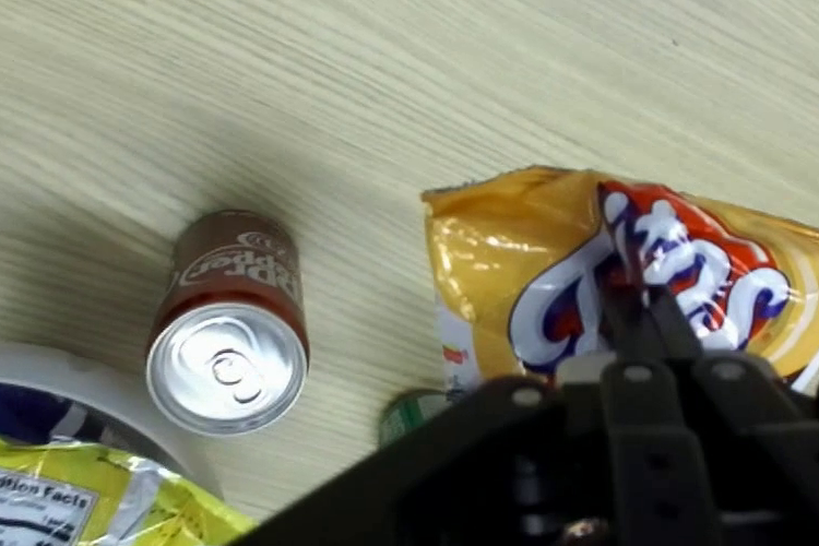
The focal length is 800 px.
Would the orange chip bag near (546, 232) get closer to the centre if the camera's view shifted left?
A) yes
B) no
B
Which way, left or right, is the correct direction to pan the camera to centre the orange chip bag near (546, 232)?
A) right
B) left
A
